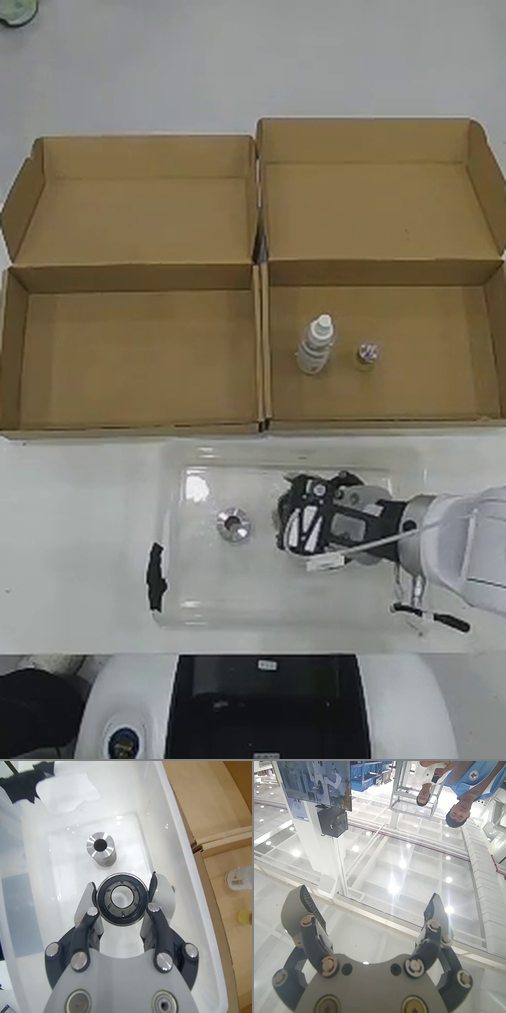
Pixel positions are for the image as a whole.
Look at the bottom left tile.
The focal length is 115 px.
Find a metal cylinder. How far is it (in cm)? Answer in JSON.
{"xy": [101, 850], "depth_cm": 15.2}
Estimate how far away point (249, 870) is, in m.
0.156
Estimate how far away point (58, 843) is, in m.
0.203
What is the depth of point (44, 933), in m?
0.188
